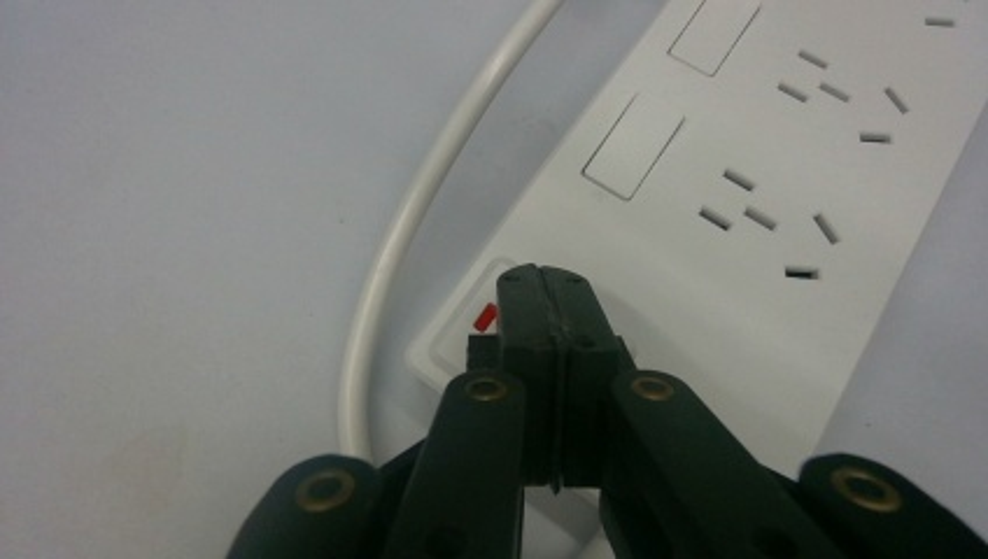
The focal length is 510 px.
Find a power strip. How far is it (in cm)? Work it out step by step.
Pixel: (732, 194)
Edges: (574, 127), (893, 285)
Size in the image = sqrt((893 - 574)^2 + (285 - 127)^2) = 356 px
Physical size: about 8.4 cm
Distance from the camera = focal length * physical size / size in the image = 510 * 8.4 / 356 = 12.0 cm
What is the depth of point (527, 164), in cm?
15.6
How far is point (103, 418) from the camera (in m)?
0.137
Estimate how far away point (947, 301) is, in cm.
14.1
